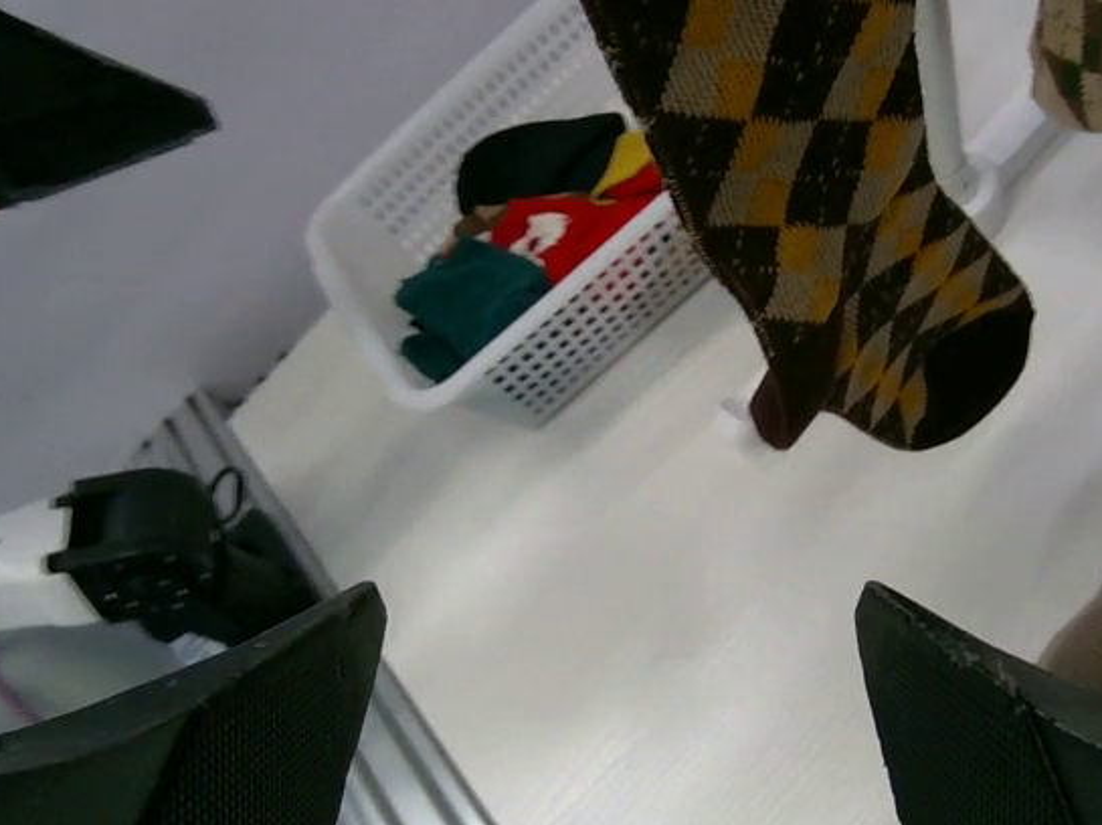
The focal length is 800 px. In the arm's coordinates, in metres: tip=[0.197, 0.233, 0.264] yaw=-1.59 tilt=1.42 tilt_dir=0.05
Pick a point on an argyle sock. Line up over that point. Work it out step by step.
Argyle sock: pixel (779, 110)
Going straight down, the gripper lands at: (862, 802)
Gap right in the image ≈ 0.045 m, after correcting for the viewing angle (in raw pixels, the point is left of the landing spot)
Gap up in the image ≈ 0.101 m
Image right, in the arm's axes = (cos(yaw), sin(yaw)) = (cos(-1.59), sin(-1.59)) = (-0.019, -1.000)
Image up, in the arm's axes = (-sin(yaw), cos(yaw)) = (1.000, -0.019)
Move = gap right · image right + gap up · image up = 0.045 · (-0.019, -1.000) + 0.101 · (1.000, -0.019) = (0.100, -0.047) m
Goal = tip + move = (0.197, 0.233) + (0.100, -0.047) = (0.297, 0.186) m
Length of the move = √(0.100² + (-0.047)²) = 0.110 m
Lined up before the move (within 0.02 m)? 0.110 ≥ 0.02, so no
